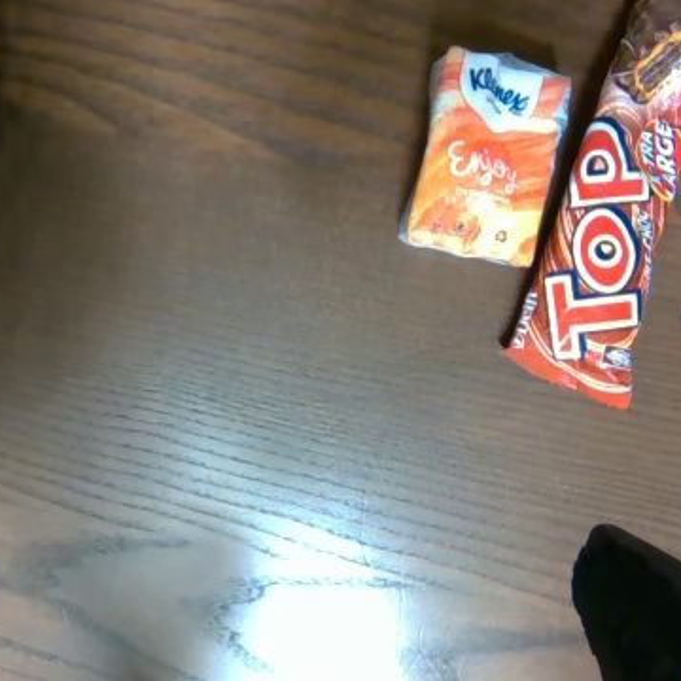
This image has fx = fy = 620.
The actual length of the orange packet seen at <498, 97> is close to 3.0 inches.
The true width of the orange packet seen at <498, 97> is 2.0 inches.
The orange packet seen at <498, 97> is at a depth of 9.0 inches.
